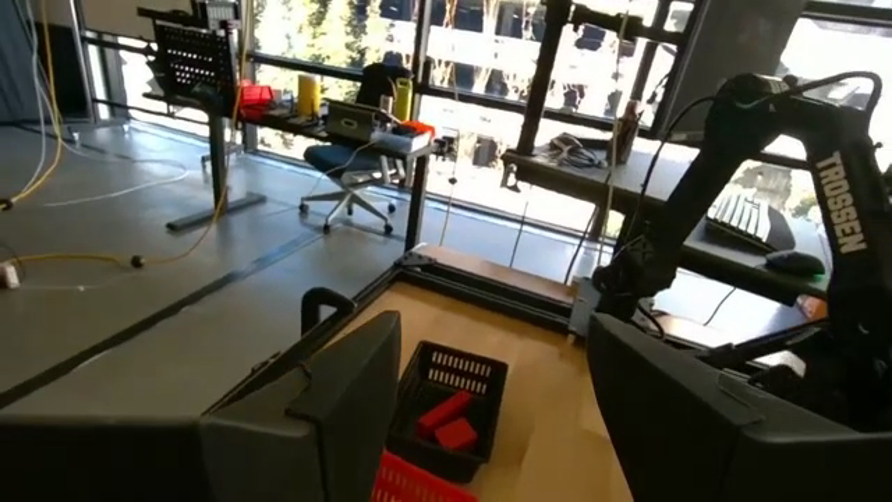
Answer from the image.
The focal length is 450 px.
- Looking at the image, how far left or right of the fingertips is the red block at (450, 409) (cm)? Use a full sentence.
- Measured sideways from the fingers, the position of the red block at (450, 409) is 1.1 cm to the left.
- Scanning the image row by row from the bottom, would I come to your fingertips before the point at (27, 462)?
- No.
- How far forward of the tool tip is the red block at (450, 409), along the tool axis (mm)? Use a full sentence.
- Projected onto the approach axis, the distance from the fingertips to the red block at (450, 409) comes to 316 mm.
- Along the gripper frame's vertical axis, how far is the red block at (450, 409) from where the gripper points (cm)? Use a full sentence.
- In gripper coordinates, the vertical correction needed to align with the red block at (450, 409) is 27.7 cm down.
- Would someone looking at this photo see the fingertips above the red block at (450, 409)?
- Yes.
